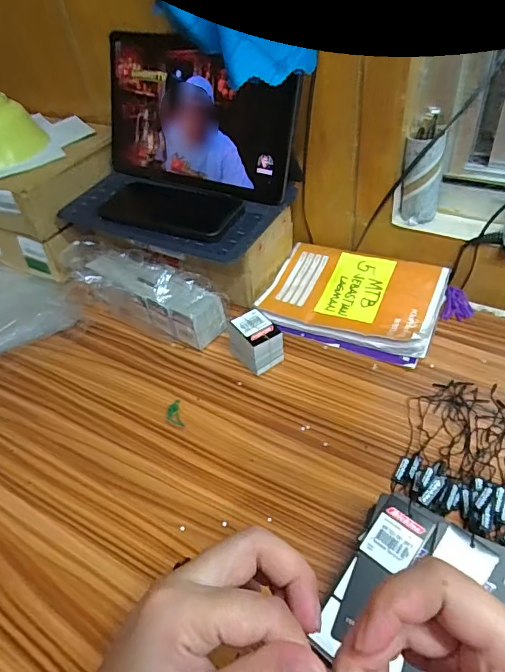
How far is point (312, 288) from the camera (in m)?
0.572
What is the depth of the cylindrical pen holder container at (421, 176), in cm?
55.5
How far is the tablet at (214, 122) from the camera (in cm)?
58.5
